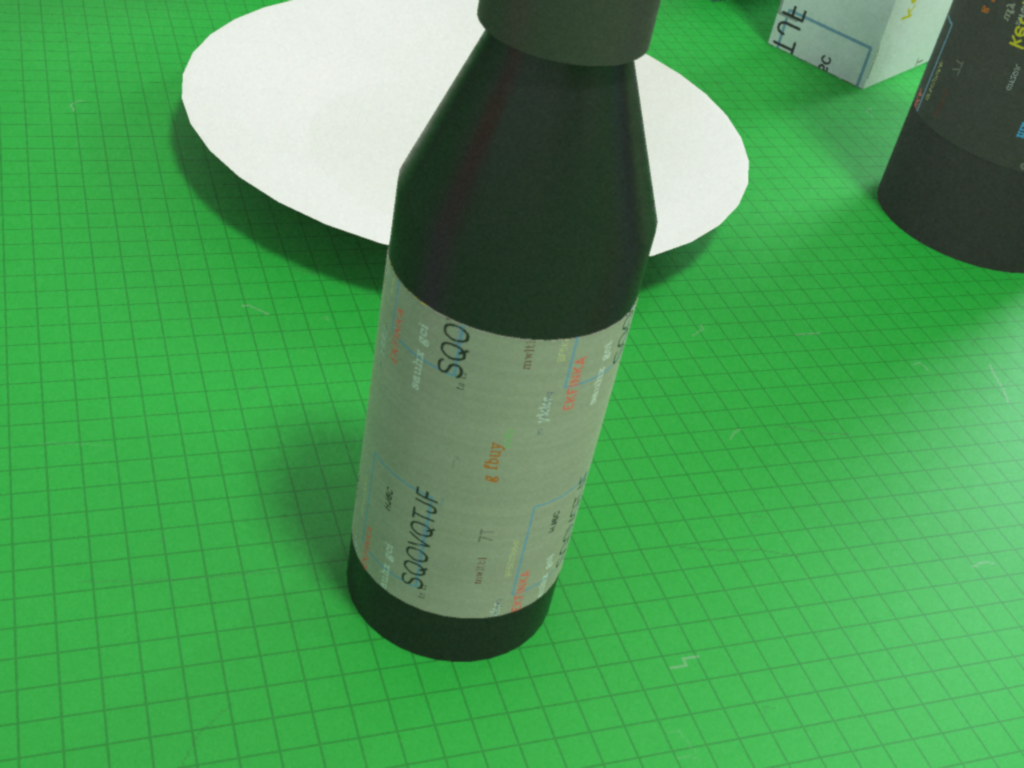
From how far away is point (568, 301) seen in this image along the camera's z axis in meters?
0.220

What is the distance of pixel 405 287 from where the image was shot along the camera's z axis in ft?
0.752

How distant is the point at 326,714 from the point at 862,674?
0.127 m

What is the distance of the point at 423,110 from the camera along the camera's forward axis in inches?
18.73

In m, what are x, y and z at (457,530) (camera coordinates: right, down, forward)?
(-0.011, 0.030, 0.253)

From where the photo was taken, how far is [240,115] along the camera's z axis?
1.403ft

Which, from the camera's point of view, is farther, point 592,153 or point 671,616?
point 671,616

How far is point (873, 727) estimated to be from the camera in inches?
11.20

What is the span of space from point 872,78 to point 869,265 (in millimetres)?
165

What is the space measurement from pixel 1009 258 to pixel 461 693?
29.3 centimetres

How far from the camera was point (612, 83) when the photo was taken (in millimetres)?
208

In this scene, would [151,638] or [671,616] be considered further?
[671,616]

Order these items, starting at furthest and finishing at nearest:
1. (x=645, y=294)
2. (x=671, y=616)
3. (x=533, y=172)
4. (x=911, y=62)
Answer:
1. (x=911, y=62)
2. (x=645, y=294)
3. (x=671, y=616)
4. (x=533, y=172)

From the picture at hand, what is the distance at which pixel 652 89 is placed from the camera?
49.6 cm

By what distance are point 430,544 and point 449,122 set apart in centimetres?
8.9

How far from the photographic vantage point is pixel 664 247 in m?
0.392

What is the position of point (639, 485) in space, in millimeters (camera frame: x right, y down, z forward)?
(34, 27, 335)
